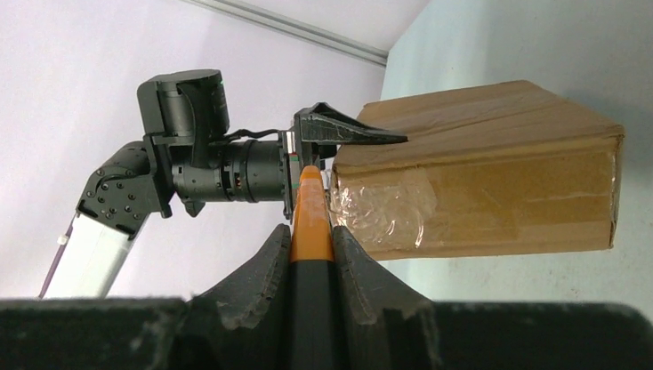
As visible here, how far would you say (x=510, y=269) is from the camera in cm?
37.1

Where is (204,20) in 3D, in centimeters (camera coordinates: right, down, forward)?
(-30.5, -40.7, 94.1)

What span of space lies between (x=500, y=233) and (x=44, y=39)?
1016 mm

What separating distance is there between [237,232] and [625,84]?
728 millimetres

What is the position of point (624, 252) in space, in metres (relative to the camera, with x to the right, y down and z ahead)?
(0.209, 0.047, 0.272)

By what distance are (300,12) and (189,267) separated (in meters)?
0.653

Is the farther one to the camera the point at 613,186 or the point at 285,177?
the point at 285,177

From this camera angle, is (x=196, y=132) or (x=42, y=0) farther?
(x=42, y=0)

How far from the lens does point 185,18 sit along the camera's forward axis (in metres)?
0.932

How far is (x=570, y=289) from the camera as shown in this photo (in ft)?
0.997

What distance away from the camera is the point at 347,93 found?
1.006 m

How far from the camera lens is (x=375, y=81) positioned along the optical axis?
1.036 metres

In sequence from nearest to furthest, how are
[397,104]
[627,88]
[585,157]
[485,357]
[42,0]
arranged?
[485,357] < [585,157] < [627,88] < [397,104] < [42,0]

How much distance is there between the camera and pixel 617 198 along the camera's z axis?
0.231 metres

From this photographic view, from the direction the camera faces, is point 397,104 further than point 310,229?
Yes

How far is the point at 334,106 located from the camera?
0.990 meters

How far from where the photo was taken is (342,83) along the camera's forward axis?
1007 millimetres

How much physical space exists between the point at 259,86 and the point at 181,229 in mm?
389

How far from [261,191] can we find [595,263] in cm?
26.8

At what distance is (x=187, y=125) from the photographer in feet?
1.059

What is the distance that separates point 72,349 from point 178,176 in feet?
1.081

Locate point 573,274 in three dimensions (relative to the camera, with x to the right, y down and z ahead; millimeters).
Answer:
(195, 71, 305)

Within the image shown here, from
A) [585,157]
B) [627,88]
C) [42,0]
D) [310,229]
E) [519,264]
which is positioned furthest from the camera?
[42,0]
